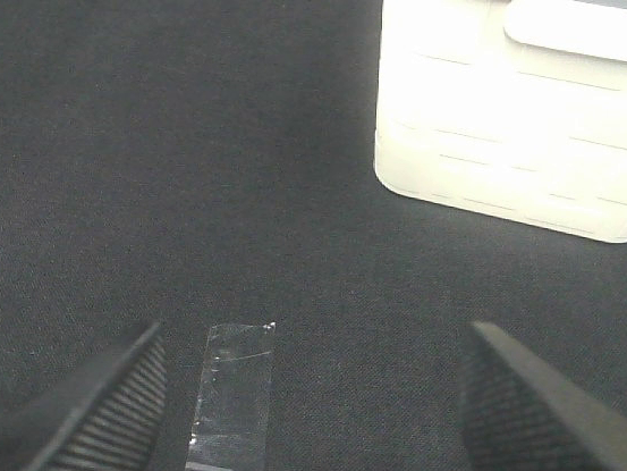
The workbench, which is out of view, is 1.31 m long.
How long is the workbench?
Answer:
The workbench is 1.31 m long.
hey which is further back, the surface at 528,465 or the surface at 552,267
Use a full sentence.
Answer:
Depth comparison of the surface at 528,465 and the surface at 552,267: the farther is the surface at 552,267.
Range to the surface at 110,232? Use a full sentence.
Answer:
Along the camera's viewing axis, the surface at 110,232 is 421 mm out.
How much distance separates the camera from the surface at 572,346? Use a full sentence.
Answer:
Looking through the camera, the surface at 572,346 is about 377 mm away.
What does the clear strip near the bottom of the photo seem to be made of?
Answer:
It seems to be made of thin, see-through plastic, like tape.
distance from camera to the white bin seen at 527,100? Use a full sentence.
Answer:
In camera coordinates, the white bin seen at 527,100 has a depth of 340 mm.
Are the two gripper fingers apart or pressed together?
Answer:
The gripper fingers are apart, with a wide gap between them.
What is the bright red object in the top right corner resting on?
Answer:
It's white, not red, and rests on dark fabric.
